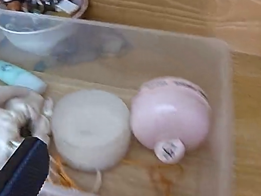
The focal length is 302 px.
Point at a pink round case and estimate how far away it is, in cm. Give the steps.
Pixel: (169, 111)
Edges: (139, 89), (203, 143)
Apparent span = sqrt((203 - 139)^2 + (143 - 89)^2) = 84 px
Real span ≈ 6.4 cm
Distance = focal length * real span / apparent span = 302 * 6.4 / 84 = 23.0 cm
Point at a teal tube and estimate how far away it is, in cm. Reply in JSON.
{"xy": [18, 77], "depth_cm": 27.7}
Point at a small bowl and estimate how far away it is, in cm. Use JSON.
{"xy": [33, 28], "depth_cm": 27.5}
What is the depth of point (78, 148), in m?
0.209
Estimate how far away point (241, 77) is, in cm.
33.4
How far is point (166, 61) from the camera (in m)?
0.272
